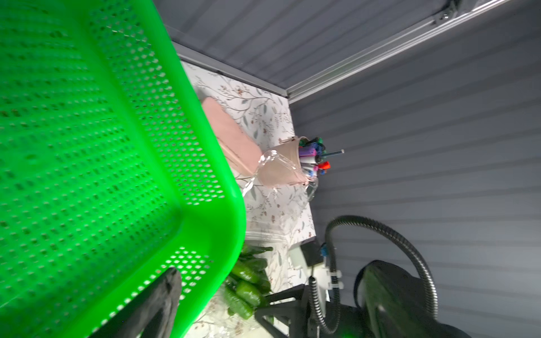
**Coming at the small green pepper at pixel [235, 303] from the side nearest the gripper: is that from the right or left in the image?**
right

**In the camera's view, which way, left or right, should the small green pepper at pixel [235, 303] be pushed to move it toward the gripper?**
right

